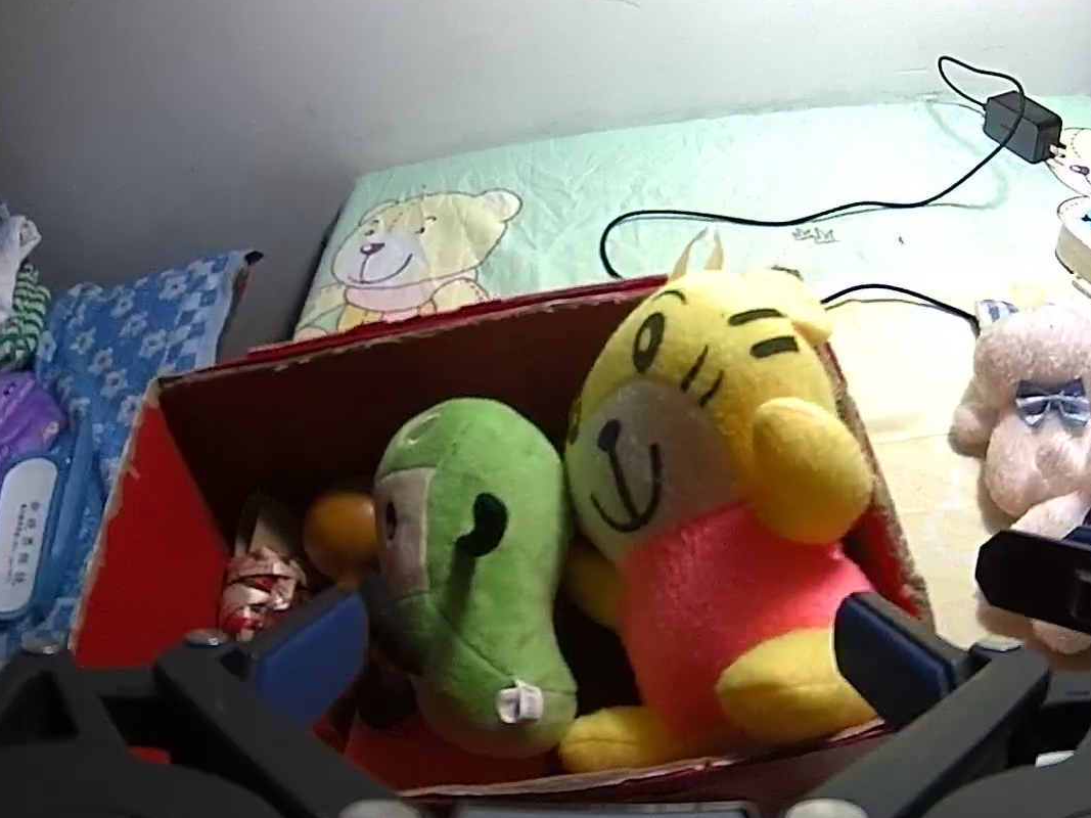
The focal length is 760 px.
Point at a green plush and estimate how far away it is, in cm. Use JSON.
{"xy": [449, 529], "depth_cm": 24.9}
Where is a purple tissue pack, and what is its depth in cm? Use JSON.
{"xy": [6, 418], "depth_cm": 46.1}
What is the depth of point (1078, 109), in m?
0.618
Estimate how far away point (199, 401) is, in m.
0.314
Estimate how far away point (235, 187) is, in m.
0.675
